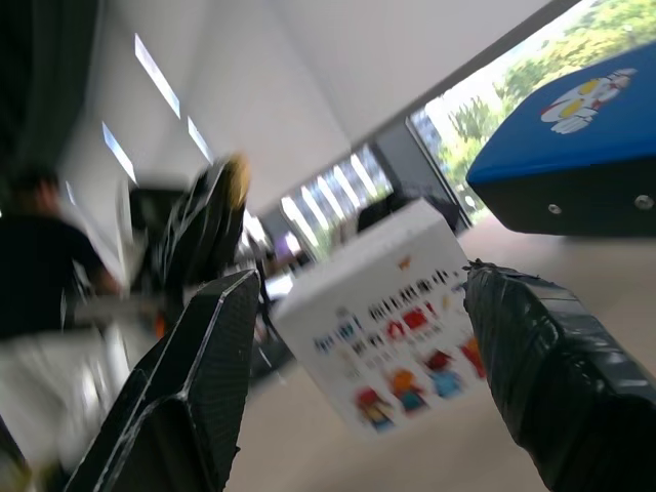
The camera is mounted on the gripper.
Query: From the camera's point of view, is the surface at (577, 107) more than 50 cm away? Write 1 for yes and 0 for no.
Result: 0
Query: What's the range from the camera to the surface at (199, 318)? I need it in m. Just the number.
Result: 0.072
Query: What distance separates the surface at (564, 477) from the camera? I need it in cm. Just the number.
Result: 6.5
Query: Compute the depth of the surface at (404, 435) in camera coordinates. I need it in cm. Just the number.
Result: 32.6
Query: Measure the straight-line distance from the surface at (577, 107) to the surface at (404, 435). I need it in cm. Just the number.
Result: 34.2
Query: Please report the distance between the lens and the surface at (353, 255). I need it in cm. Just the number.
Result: 36.1
